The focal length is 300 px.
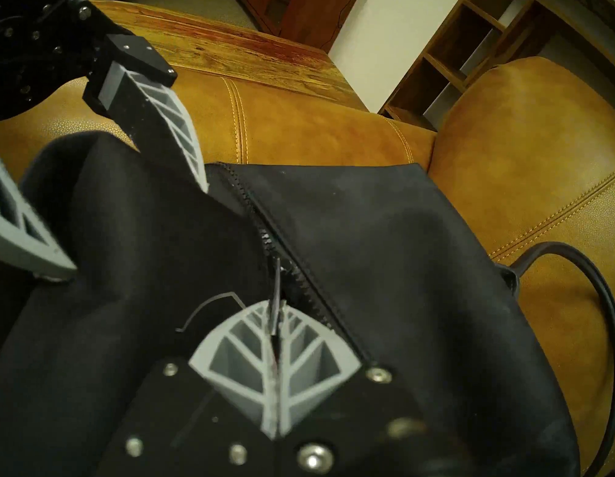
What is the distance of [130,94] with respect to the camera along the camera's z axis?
0.421 ft

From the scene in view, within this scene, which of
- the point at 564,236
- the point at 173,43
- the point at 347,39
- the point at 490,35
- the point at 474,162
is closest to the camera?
the point at 564,236

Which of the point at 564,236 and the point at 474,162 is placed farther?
the point at 474,162

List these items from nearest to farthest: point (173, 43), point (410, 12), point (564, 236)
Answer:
point (564, 236)
point (173, 43)
point (410, 12)

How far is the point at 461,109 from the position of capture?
1.579 feet

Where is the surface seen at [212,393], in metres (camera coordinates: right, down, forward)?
(-0.021, 0.035, 0.063)

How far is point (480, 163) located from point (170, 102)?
1.333 feet

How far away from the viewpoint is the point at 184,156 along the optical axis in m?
0.13

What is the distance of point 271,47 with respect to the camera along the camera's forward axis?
98.2 cm

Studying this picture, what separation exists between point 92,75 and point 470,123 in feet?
1.61

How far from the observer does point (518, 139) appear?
0.38 m

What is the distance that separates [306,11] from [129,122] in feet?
7.54

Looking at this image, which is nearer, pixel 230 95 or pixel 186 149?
pixel 186 149

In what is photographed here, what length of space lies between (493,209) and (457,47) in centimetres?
133.2

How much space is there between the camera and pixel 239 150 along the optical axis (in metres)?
0.32

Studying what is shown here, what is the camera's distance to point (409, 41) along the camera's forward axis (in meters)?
1.64

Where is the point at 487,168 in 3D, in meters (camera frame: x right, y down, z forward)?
(0.242, -0.093, 0.391)

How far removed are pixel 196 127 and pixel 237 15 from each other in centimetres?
282.8

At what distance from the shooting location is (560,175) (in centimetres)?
33.2

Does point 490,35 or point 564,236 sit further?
point 490,35

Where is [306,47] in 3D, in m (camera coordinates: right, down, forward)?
(0.005, -0.769, 1.131)

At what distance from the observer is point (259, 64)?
34.36 inches

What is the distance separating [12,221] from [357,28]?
246.3 centimetres
